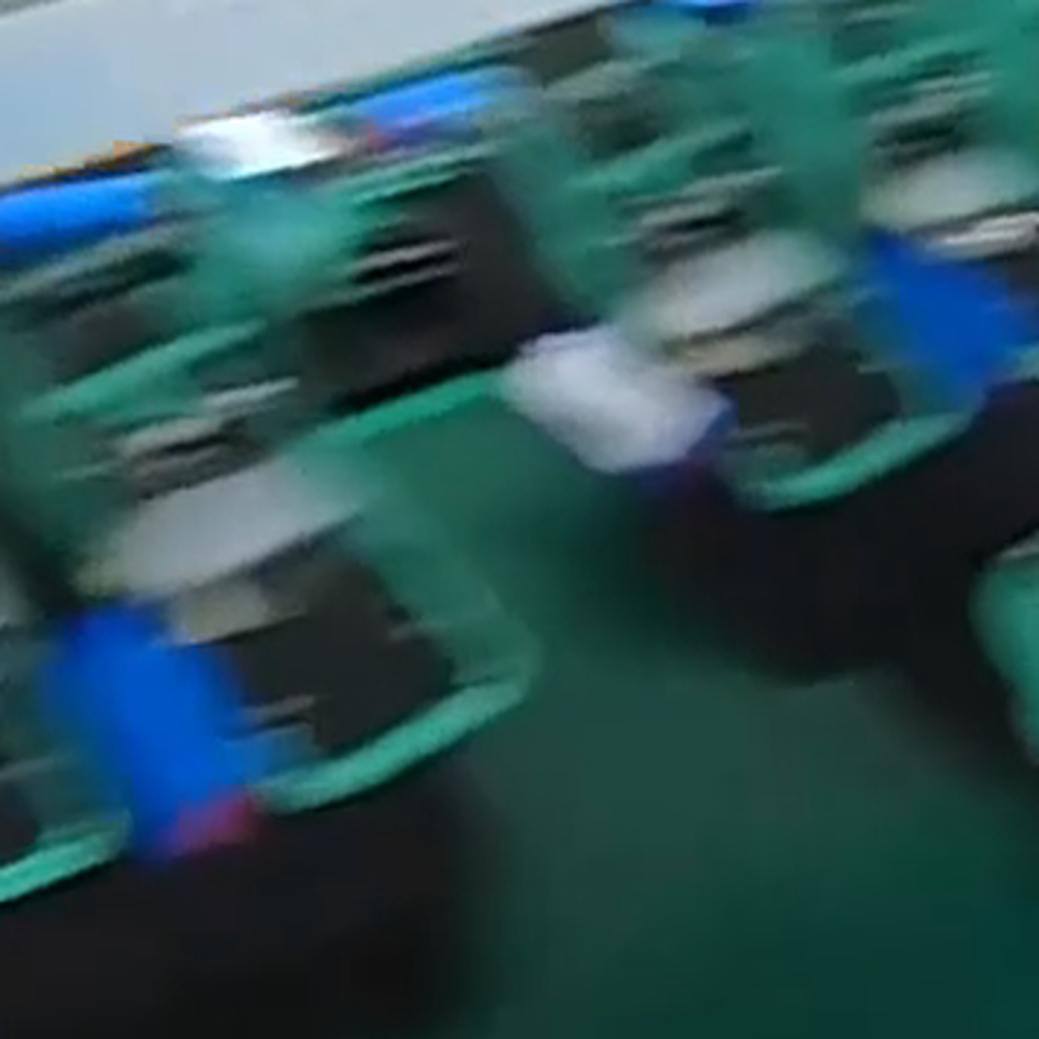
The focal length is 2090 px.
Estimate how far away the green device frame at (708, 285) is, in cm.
73.8
